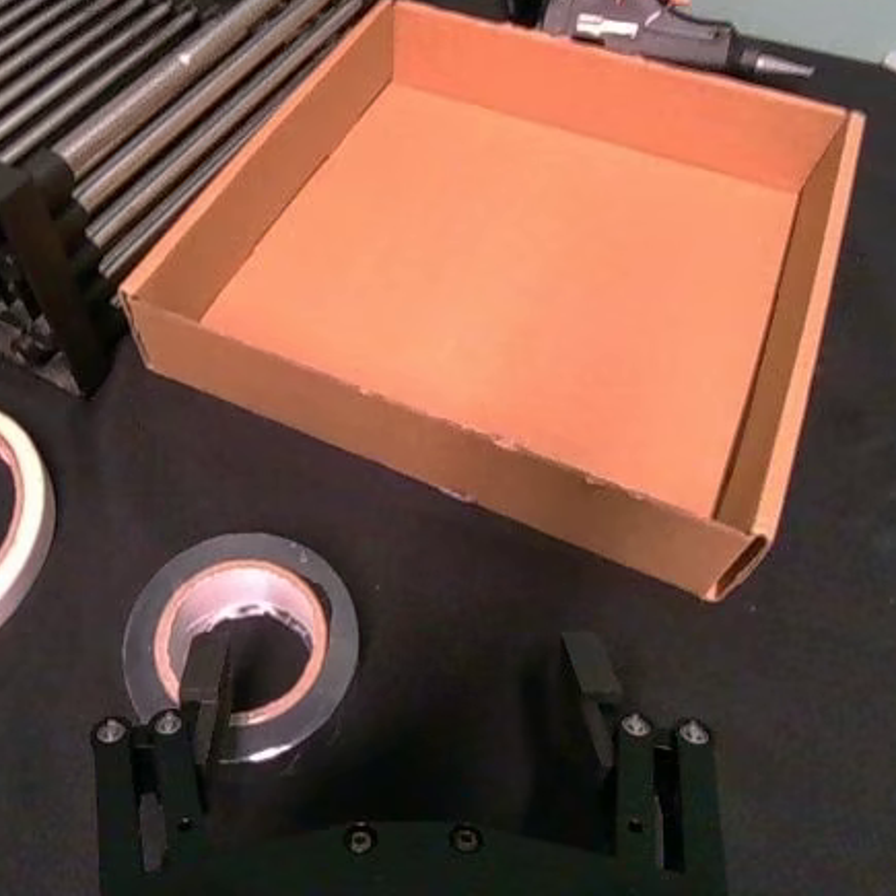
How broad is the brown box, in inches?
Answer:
About 7.9 inches.
